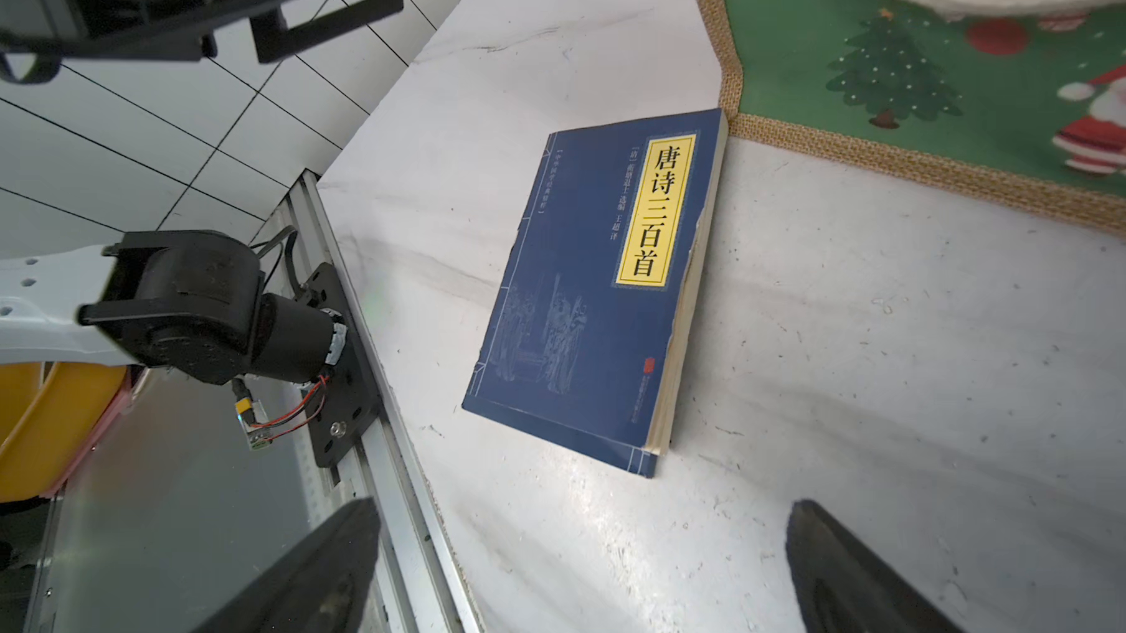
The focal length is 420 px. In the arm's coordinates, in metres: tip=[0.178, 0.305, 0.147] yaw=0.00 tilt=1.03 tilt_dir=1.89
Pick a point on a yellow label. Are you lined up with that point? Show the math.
Yellow label: pixel (654, 220)
Going straight down, the gripper lands at: (709, 524)
Gap right in the image ≈ -0.005 m
Gap up in the image ≈ 0.143 m
Image right, in the arm's axes = (cos(yaw), sin(yaw)) = (cos(0.00), sin(0.00)) = (1.000, 0.000)
Image up, in the arm's axes = (-sin(yaw), cos(yaw)) = (0.000, 1.000)
Move = gap right * image right + gap up * image up = -0.005 * (1.000, 0.000) + 0.143 * (0.000, 1.000) = (-0.005, 0.143) m
Goal = tip + move = (0.178, 0.305) + (-0.005, 0.143) = (0.173, 0.448) m
Length of the move = sqrt((-0.005)^2 + 0.143^2) = 0.143 m
Lined up (within 0.02 m)? 0.143 >= 0.02, so no
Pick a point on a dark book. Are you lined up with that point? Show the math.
Dark book: pixel (587, 335)
Going straight down, the gripper lands at: (709, 524)
Gap right in the image ≈ -0.050 m
Gap up in the image ≈ 0.087 m
Image right, in the arm's axes = (cos(yaw), sin(yaw)) = (cos(0.00), sin(0.00)) = (1.000, 0.000)
Image up, in the arm's axes = (-sin(yaw), cos(yaw)) = (0.000, 1.000)
Move = gap right * image right + gap up * image up = -0.050 * (1.000, 0.000) + 0.087 * (0.000, 1.000) = (-0.050, 0.087) m
Goal = tip + move = (0.178, 0.305) + (-0.050, 0.087) = (0.128, 0.392) m
Length of the move = sqrt((-0.050)^2 + 0.087^2) = 0.100 m
Lined up (within 0.02 m)? 0.100 >= 0.02, so no
